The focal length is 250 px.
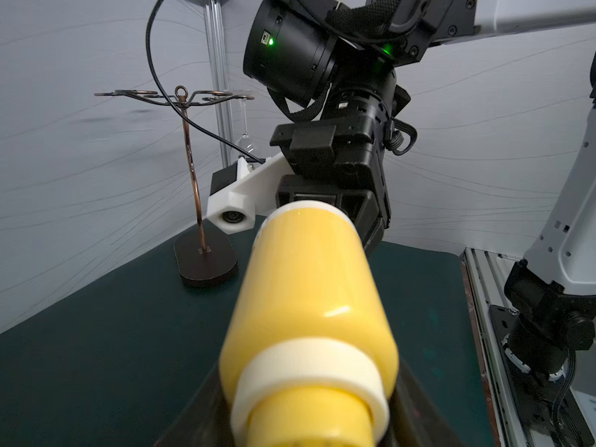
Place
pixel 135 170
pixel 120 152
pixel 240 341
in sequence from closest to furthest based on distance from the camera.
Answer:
pixel 240 341 → pixel 120 152 → pixel 135 170

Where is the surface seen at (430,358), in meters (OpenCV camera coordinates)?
(0.200, 0.188, 0.368)

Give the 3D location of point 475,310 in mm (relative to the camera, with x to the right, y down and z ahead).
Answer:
(344, 157, 465)

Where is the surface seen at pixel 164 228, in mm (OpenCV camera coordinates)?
(-348, 10, 684)

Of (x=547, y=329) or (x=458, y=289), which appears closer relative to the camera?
(x=547, y=329)

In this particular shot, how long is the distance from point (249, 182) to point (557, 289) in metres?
0.365

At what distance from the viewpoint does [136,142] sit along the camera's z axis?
58.2 centimetres

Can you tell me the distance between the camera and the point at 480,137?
52.2cm

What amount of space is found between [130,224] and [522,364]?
30.24 inches

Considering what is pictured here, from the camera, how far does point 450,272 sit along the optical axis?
0.535m

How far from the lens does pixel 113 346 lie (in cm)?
40.5

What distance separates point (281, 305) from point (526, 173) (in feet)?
2.253

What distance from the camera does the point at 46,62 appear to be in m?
0.427

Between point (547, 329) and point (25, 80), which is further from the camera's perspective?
point (25, 80)

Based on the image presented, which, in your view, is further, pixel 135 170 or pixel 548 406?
pixel 135 170

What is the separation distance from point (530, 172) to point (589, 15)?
439mm

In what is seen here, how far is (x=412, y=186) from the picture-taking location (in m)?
0.620

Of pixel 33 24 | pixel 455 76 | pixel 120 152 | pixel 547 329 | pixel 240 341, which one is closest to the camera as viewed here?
pixel 240 341

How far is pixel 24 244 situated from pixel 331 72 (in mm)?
567

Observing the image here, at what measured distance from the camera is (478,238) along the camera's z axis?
602 millimetres

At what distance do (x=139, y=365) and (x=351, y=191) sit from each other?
40.7 centimetres

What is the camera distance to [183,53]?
2.112ft

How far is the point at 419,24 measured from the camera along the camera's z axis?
0.533 feet
